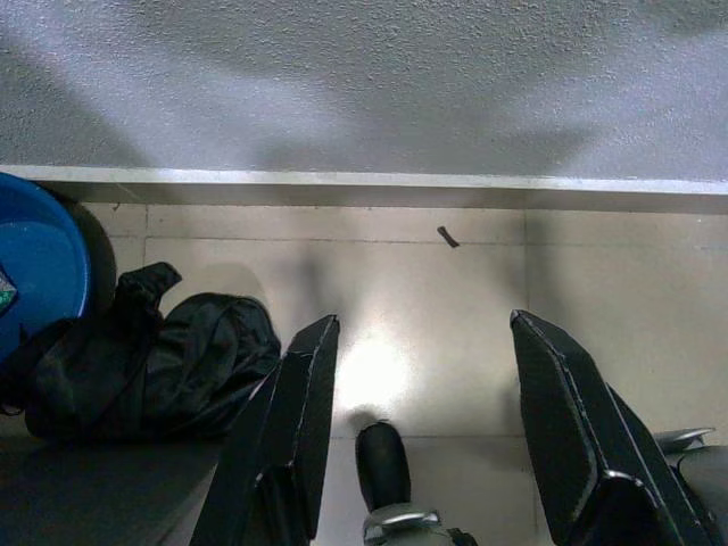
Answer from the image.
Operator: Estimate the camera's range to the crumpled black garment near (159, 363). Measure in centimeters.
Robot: About 60.2 cm from the camera.
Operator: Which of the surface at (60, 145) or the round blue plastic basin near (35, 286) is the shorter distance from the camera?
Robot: The surface at (60, 145) is nearer the lens.
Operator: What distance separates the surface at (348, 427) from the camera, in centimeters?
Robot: It's roughly 66.8 cm from the lens.
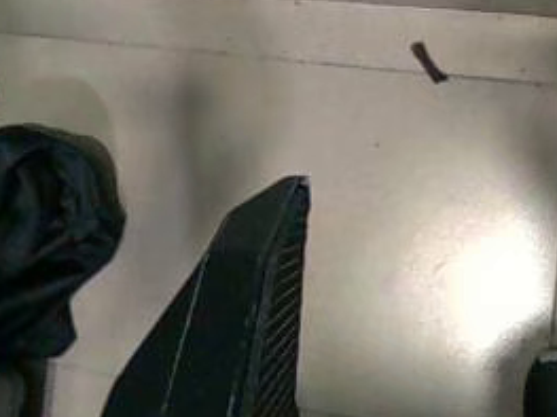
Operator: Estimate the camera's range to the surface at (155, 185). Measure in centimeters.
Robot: About 77.1 cm from the camera.
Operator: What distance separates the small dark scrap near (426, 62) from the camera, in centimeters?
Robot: It's roughly 69.2 cm from the lens.
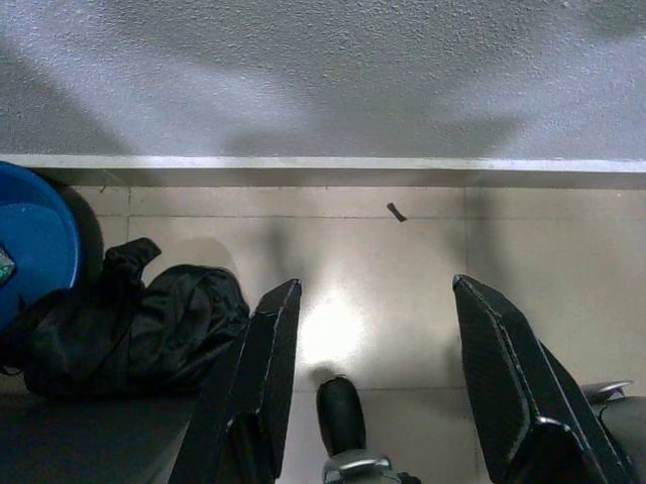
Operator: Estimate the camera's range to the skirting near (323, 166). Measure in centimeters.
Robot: About 60.8 cm from the camera.
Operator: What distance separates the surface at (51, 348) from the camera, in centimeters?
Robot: It's roughly 50.8 cm from the lens.
